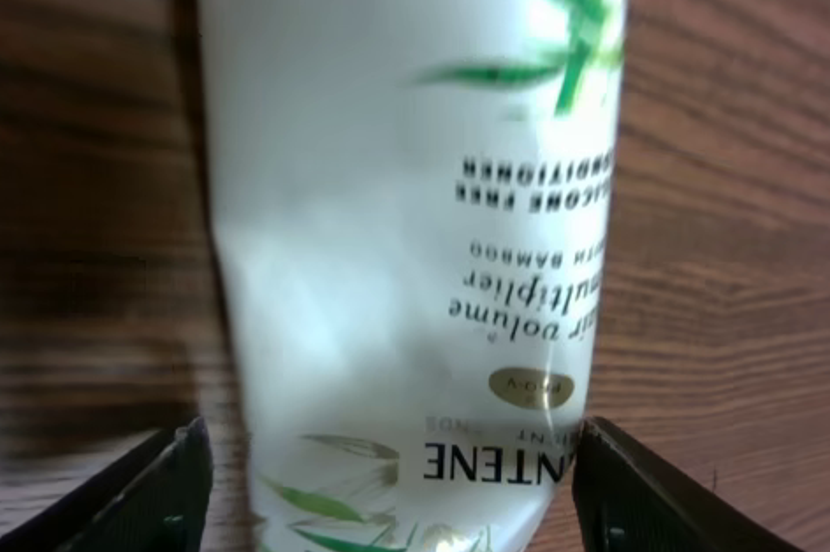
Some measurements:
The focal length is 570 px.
How far must I push the gripper forward so the fingertips line up with the tube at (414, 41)? (in inches) Format: JSON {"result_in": 0.2}
Find the gripper displacement, left-right and up-down in the camera view, that aligns it with the tube. (in inches) Format: JSON Positive means right and up. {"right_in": 0.1, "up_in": 2.5}
